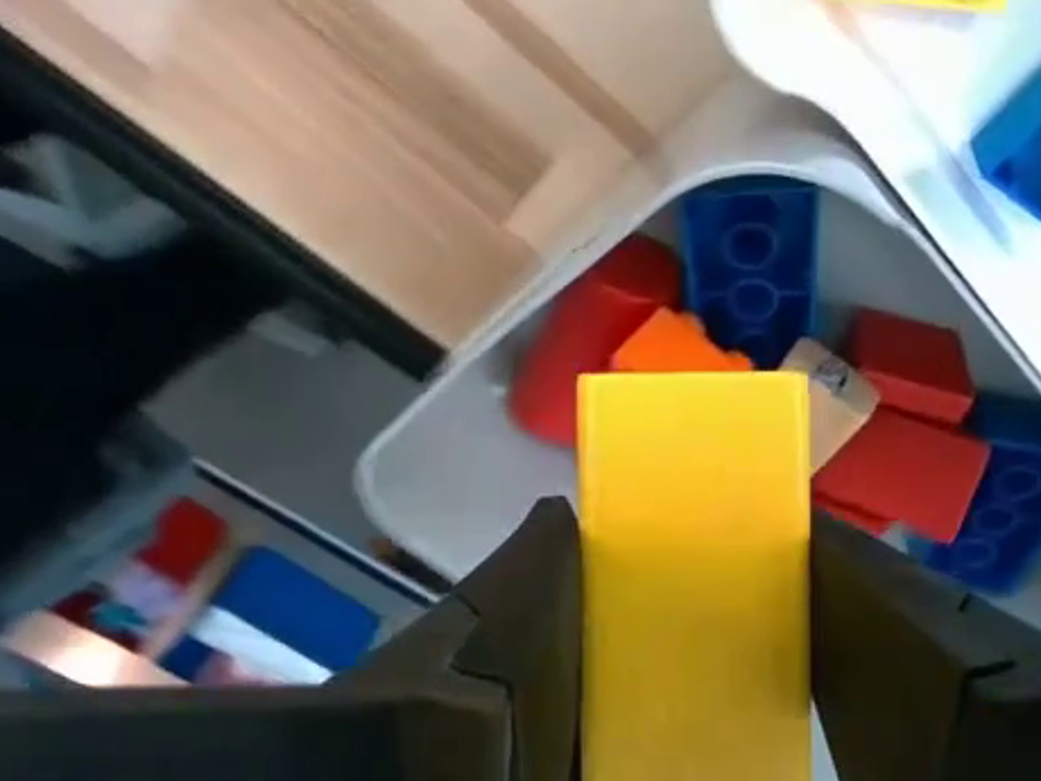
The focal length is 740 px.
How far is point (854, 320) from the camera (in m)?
0.209
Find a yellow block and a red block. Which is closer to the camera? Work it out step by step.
Yellow block: at (691, 438), depth: about 9.2 cm
Red block: at (908, 356), depth: about 19.4 cm
Compare the depths: 9.2 < 19.4
Answer: yellow block
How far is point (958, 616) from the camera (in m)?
0.071
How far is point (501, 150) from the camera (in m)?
0.205
